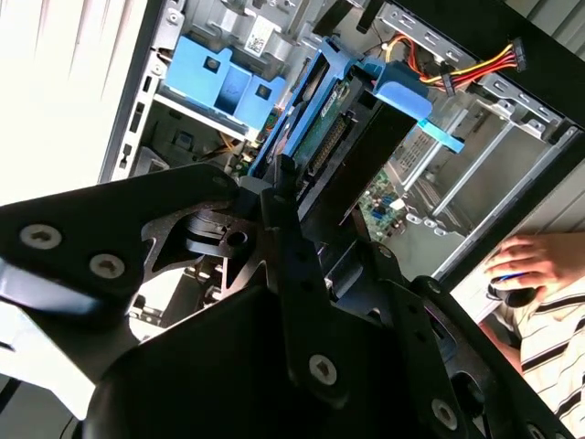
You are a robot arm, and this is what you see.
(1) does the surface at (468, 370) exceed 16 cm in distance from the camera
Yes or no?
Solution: no
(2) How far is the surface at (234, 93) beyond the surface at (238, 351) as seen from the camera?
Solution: 21.1 cm
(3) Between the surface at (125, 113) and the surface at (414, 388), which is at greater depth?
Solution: the surface at (125, 113)
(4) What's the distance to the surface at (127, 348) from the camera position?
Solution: 6.7 cm
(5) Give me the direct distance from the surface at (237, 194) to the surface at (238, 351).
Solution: 5.6 cm
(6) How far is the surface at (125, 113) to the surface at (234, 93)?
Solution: 8.8 cm
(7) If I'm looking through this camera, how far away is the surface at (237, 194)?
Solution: 11.3 cm
